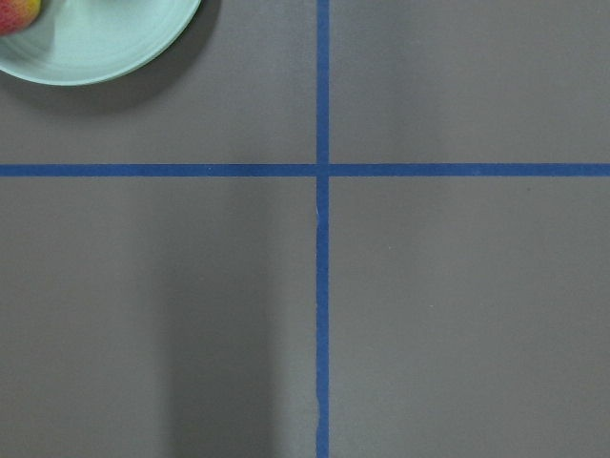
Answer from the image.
Q1. Could you tell me how far apart pixel column 424, row 400 and pixel column 199, row 77 really are in cm? Use a full sentence.
A1. distance from pixel column 424, row 400 to pixel column 199, row 77 is roughly 32.6 centimeters

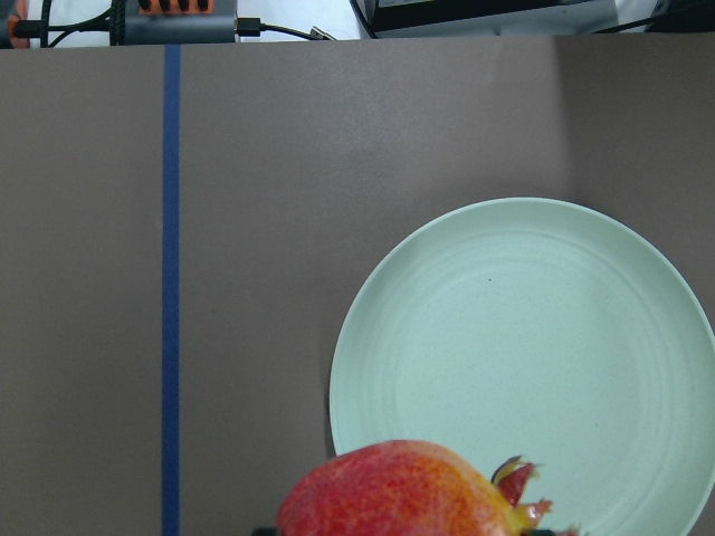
Q2. Could you tell me how far apart pixel column 13, row 171 and pixel column 574, row 126 really are in cm? Use a full sentence.
A2. distance from pixel column 13, row 171 to pixel column 574, row 126 is roughly 36.3 centimeters

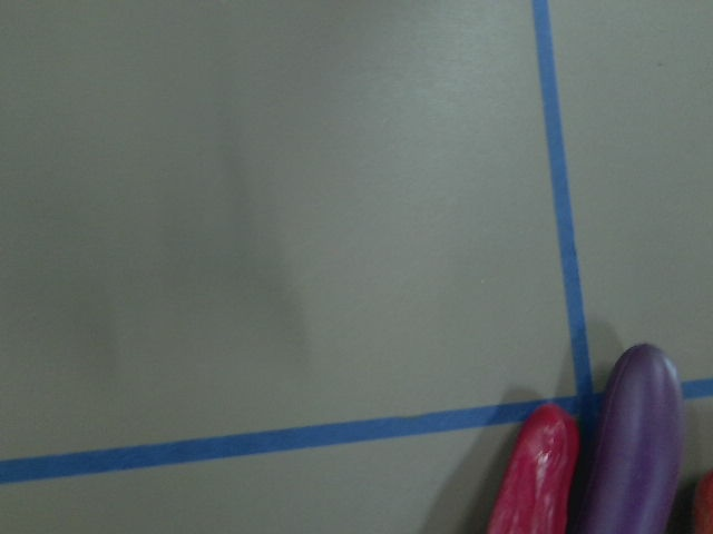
Q3. Could you tell me how far apart pixel column 263, row 246 and pixel column 22, row 83 really are in cm? Use a full sentence.
A3. distance from pixel column 263, row 246 to pixel column 22, row 83 is roughly 13.4 centimeters

